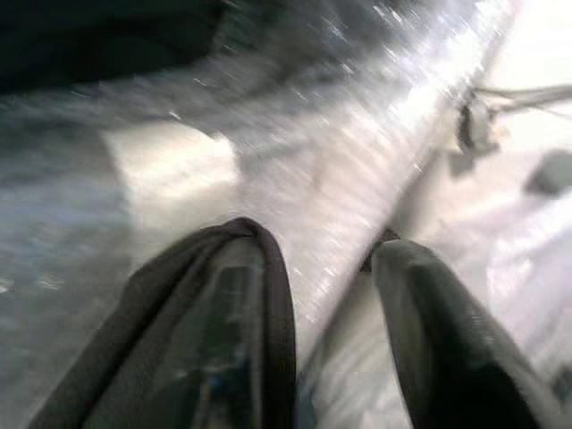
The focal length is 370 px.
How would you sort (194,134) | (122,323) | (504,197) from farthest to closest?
(504,197) > (194,134) > (122,323)

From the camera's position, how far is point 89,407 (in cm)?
7.0

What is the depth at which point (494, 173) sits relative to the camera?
14.18 inches

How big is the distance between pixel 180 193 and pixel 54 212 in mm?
30

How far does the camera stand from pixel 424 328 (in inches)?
2.60

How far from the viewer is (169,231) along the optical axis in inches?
3.89

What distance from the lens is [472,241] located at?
39.2 cm

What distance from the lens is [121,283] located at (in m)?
0.10

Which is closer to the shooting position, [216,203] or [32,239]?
[32,239]

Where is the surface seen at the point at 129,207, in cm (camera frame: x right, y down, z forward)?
(-4.2, -0.2, 9.1)

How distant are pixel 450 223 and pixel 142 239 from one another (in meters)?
0.38

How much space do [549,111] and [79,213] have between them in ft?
1.27

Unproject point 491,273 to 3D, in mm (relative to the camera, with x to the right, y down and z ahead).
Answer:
(212, 61, 385)

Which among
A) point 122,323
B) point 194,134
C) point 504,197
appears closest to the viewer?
point 122,323

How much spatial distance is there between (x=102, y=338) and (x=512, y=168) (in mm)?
385

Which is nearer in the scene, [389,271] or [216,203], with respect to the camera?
[389,271]

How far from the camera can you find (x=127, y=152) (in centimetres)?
9.0

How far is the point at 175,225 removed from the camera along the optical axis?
0.327 ft

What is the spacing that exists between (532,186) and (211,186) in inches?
14.22

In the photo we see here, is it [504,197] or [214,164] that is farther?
[504,197]

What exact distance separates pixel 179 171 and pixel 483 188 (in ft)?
1.17

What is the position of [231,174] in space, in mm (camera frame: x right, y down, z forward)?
(-19, -13, 110)

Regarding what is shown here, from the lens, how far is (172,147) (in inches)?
3.81
